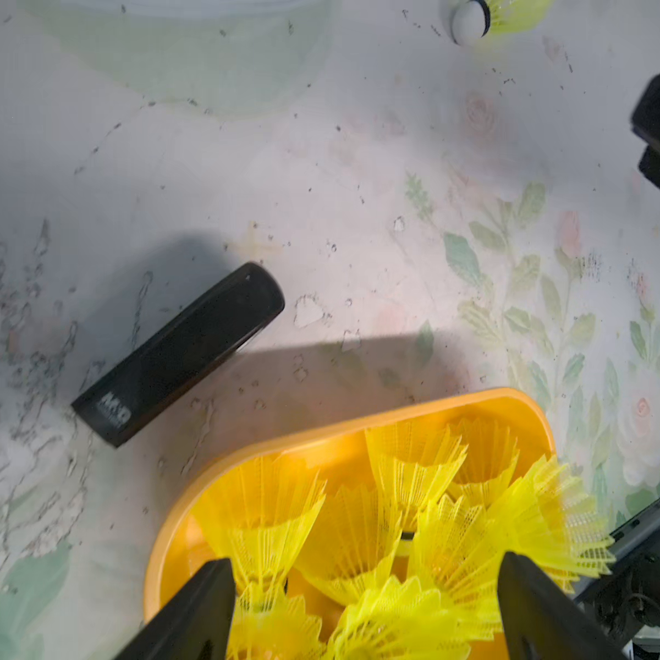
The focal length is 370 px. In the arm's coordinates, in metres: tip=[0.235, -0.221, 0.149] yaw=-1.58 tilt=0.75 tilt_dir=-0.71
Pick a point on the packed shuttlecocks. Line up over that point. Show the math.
Packed shuttlecocks: at (352, 531)
Spot straight below the gripper: (241, 463)
Error right in the picture ≈ 0.063 m
Error up in the picture ≈ -0.043 m
Picture right, in the arm's axes = (cos(yaw), sin(yaw)) = (cos(-1.58), sin(-1.58)) = (-0.009, -1.000)
Picture up, in the arm's axes = (-sin(yaw), cos(yaw)) = (1.000, -0.009)
Move = error right × picture right + error up × picture up = 0.063 × (-0.009, -1.000) + (-0.043) × (1.000, -0.009) = (-0.044, -0.063) m
Target = tip + move = (0.235, -0.221) + (-0.044, -0.063) = (0.191, -0.284) m
Distance to move = √((-0.044)² + (-0.063)²) = 0.077 m
Lined up to begin with (within 0.02 m)? 0.077 ≥ 0.02, so no
